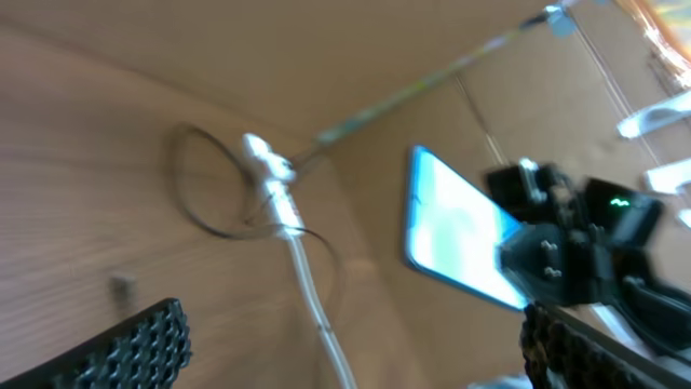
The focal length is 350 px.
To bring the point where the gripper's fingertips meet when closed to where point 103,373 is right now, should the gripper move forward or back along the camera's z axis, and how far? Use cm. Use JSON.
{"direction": "back", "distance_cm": 3.4}

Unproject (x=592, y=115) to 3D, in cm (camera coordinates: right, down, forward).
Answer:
(61.7, -20.1, 87.2)

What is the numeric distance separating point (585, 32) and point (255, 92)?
2.749 feet

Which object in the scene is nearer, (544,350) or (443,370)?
(544,350)

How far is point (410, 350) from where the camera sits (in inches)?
37.45

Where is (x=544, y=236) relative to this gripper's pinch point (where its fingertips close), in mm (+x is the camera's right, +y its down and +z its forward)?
(158, -1, 182)

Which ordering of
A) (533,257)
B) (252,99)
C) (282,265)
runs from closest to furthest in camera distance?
(533,257) < (282,265) < (252,99)

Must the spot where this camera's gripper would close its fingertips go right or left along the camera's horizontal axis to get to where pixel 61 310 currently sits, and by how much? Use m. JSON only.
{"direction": "left", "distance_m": 0.238}

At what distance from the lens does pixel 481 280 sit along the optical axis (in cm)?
21.8

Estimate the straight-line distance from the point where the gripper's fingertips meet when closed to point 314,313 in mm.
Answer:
563

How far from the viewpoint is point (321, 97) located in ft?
2.71

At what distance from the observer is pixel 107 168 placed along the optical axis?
392 mm

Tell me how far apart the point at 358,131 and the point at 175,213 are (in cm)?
71.4

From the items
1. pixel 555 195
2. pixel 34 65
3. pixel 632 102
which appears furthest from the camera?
pixel 632 102

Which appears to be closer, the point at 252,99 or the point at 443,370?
the point at 252,99

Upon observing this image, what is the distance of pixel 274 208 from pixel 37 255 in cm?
37.5

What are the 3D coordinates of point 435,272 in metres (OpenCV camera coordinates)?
(0.048, 0.042, 0.187)

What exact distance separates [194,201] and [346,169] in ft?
2.08

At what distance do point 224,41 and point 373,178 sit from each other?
24.17 inches

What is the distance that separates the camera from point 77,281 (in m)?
0.31

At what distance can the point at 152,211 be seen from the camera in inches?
16.56

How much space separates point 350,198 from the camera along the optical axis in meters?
1.07

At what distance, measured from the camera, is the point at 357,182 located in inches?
41.98

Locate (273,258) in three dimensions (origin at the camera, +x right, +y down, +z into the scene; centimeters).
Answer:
(-12.3, 10.8, 59.4)

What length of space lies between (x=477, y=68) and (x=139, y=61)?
0.83 meters

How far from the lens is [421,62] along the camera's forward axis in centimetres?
87.3

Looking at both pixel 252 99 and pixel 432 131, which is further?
pixel 432 131
